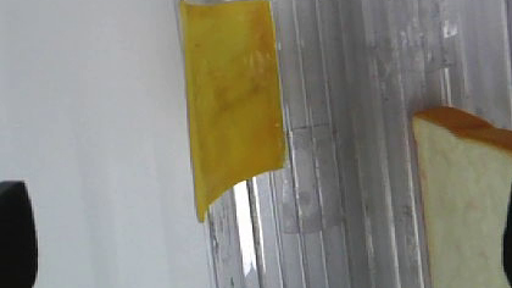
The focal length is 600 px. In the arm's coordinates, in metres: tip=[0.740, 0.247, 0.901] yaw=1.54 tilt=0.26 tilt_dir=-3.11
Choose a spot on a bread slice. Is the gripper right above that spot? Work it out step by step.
Bread slice: pixel (472, 159)
Spot straight below the gripper: (269, 93)
Offset right in the image ≈ 0.080 m
Offset up in the image ≈ -0.017 m
Image right, in the arm's axes = (cos(yaw), sin(yaw)) = (cos(1.54), sin(1.54)) = (0.031, 1.000)
Image up, in the arm's axes = (-sin(yaw), cos(yaw)) = (-1.000, 0.031)
Move = offset right * image right + offset up * image up = 0.080 * (0.031, 1.000) + (-0.017) * (-1.000, 0.031) = (0.019, 0.079) m
Target = tip + move = (0.740, 0.247) + (0.019, 0.079) = (0.759, 0.326) m
Length of the move = sqrt(0.019^2 + 0.079^2) = 0.081 m
Lined up (within 0.02 m)? 0.081 >= 0.02, so no
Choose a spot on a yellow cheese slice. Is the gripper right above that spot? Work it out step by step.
Yellow cheese slice: pixel (233, 94)
Spot straight below the gripper: (269, 93)
Offset right in the image ≈ -0.017 m
Offset up in the image ≈ 0.000 m
Image right, in the arm's axes = (cos(yaw), sin(yaw)) = (cos(1.54), sin(1.54)) = (0.031, 1.000)
Image up, in the arm's axes = (-sin(yaw), cos(yaw)) = (-1.000, 0.031)
Move = offset right * image right + offset up * image up = -0.017 * (0.031, 1.000) + 0.000 * (-1.000, 0.031) = (-0.001, -0.017) m
Target = tip + move = (0.740, 0.247) + (-0.001, -0.017) = (0.739, 0.230) m
Length of the move = sqrt((-0.001)^2 + (-0.017)^2) = 0.017 m
Lined up (within 0.02 m)? 0.017 < 0.02, so yes
